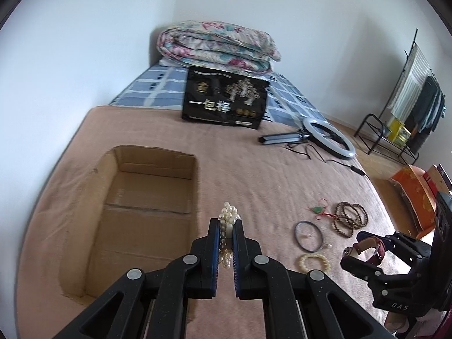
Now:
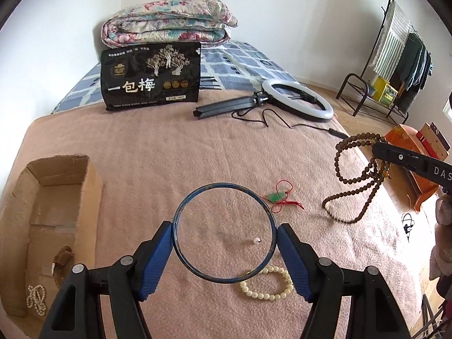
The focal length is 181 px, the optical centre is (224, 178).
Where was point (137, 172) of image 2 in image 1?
[222, 177]
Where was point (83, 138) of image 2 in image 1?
[162, 138]
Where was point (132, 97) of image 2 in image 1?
[209, 113]
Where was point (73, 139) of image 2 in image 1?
[150, 136]
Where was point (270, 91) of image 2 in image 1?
[310, 129]
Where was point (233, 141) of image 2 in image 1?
[288, 166]
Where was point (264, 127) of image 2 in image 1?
[307, 159]
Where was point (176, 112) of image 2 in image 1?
[243, 135]
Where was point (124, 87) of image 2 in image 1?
[204, 103]
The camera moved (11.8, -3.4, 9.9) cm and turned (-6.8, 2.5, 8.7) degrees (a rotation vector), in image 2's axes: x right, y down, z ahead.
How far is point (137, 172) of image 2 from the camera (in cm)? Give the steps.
In image 1: (222, 177)
Lens distortion: too large to triangulate
Estimated depth ≈ 26.8 cm
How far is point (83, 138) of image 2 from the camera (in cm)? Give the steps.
In image 1: (162, 138)
Lens distortion: too large to triangulate
Estimated depth ≈ 29.3 cm
